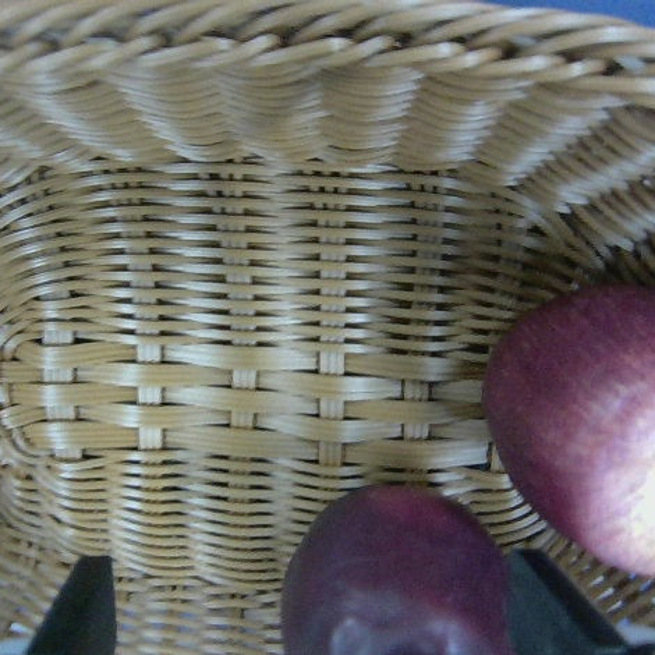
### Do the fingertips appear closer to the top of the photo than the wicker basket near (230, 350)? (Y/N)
N

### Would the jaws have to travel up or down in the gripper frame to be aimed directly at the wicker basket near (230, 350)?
up

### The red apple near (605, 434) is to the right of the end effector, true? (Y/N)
Y

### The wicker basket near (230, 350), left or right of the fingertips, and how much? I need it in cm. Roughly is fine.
2 cm to the left

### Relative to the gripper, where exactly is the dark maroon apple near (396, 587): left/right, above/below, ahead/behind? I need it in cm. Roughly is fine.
3 cm to the right, 2 cm down, 2 cm forward

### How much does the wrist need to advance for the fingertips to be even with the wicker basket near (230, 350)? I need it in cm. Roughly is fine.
7 cm

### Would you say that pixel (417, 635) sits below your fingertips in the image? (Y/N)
Y

